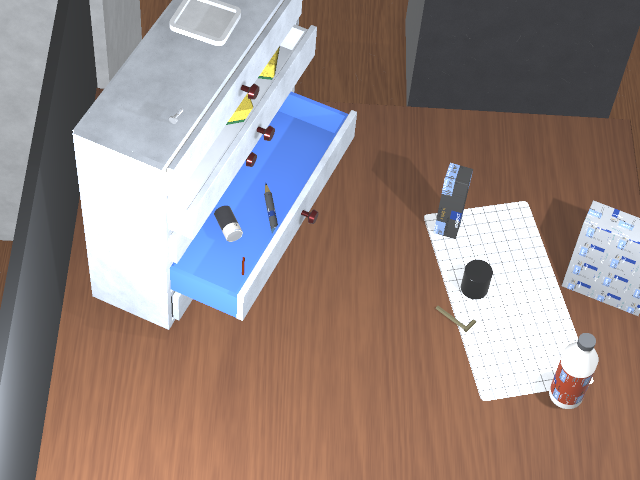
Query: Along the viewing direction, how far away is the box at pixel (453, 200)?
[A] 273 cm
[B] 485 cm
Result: A
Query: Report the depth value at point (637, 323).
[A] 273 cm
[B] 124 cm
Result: A
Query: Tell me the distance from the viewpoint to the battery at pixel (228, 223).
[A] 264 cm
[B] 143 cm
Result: A
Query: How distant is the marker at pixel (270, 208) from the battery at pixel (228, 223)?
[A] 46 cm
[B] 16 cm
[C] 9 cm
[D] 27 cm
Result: C
